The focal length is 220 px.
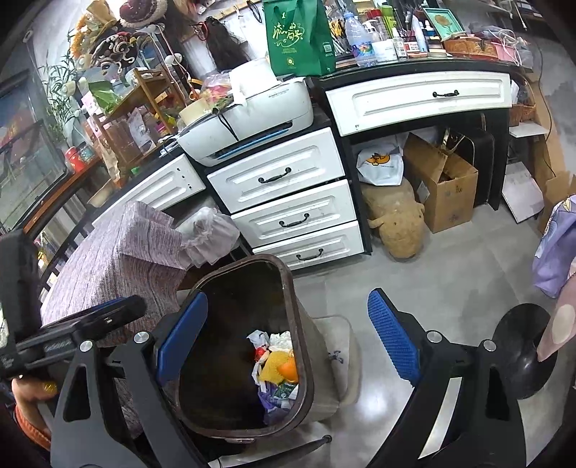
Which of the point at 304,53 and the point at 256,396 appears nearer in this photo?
the point at 256,396

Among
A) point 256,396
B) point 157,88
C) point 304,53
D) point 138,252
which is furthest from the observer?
point 157,88

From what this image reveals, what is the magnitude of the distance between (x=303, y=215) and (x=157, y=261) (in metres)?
0.53

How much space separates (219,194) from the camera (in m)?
0.74

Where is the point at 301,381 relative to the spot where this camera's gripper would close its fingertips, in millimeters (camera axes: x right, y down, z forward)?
(13, 128, 78)

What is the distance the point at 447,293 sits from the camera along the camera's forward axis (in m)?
0.65

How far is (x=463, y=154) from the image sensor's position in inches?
28.19

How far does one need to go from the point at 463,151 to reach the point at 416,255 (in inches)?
20.80

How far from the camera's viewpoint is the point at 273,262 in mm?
364

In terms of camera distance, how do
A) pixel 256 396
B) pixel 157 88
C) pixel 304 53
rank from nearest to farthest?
pixel 256 396, pixel 304 53, pixel 157 88

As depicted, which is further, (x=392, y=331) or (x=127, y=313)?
(x=127, y=313)

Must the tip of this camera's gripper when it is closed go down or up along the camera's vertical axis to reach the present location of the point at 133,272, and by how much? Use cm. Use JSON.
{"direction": "down", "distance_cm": 2.8}

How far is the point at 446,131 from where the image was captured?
0.78 metres

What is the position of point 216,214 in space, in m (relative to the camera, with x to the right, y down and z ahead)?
(-0.267, -0.070, 0.784)

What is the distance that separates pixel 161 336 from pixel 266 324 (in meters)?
0.48

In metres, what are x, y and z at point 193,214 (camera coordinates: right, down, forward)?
(-0.381, -0.076, 0.819)

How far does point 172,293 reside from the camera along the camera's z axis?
1.257 feet

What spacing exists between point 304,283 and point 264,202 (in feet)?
1.38

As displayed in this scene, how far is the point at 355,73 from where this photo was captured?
47.0 cm

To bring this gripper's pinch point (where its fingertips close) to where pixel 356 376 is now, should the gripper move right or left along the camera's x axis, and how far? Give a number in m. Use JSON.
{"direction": "right", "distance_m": 0.185}

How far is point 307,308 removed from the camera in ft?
2.86

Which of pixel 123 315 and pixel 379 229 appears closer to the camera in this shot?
pixel 123 315

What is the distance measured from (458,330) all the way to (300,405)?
2.249ft

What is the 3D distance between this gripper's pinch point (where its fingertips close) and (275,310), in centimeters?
38.2

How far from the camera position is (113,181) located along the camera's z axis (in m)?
0.76

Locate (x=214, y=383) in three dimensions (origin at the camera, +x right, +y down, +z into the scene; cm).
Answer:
(-13.9, 28.0, 32.5)

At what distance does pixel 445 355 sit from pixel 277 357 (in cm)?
47.9
